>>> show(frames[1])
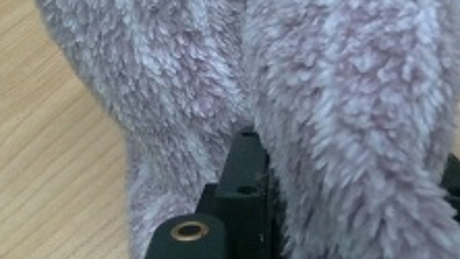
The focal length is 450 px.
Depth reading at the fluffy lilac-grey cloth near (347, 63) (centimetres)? 7.7
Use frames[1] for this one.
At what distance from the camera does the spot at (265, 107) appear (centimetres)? 9.0
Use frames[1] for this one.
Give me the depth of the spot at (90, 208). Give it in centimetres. 15.0
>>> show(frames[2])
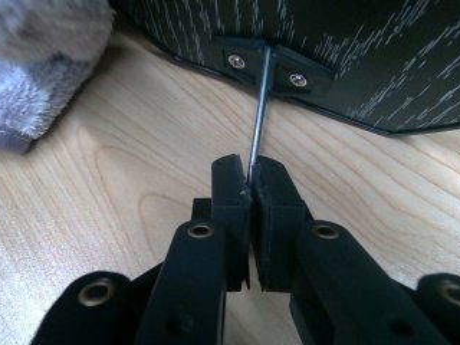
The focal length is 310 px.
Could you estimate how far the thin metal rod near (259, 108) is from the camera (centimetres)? 11.5
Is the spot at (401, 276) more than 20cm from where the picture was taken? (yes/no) No.
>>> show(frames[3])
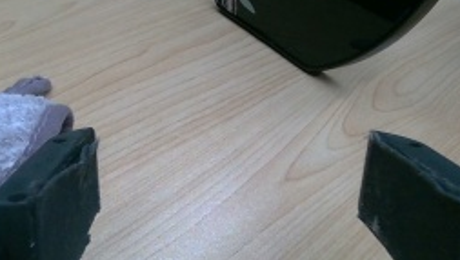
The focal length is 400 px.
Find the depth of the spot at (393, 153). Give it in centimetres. 8.8
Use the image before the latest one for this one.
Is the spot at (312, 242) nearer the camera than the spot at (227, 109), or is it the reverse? spot at (312, 242)
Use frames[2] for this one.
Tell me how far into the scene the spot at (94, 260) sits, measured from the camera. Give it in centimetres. 10.1
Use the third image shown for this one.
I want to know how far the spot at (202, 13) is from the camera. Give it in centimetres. 29.1
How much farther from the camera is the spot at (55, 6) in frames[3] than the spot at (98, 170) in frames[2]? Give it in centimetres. 16.8
